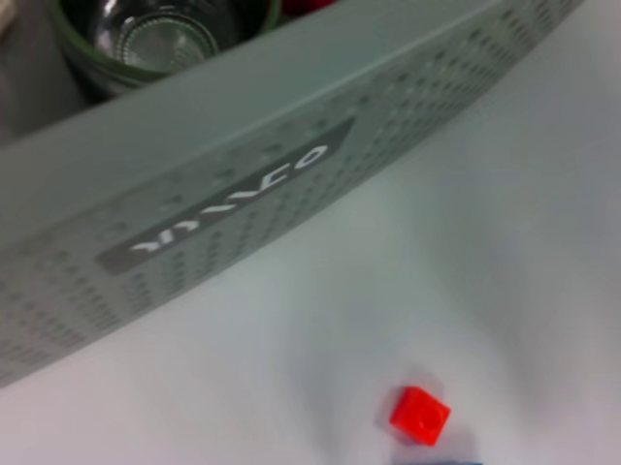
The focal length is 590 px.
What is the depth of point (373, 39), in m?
0.075
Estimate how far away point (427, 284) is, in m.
0.235
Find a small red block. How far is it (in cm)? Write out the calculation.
Pixel: (419, 416)
Edges: (397, 404), (443, 427)
Apparent span = sqrt((443 - 397)**2 + (427 - 404)**2) = 51 px
True span ~ 1.8 cm
Depth = focal length * true span / apparent span = 590 * 1.8 / 51 = 20.8 cm
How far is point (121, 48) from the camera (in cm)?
22.7
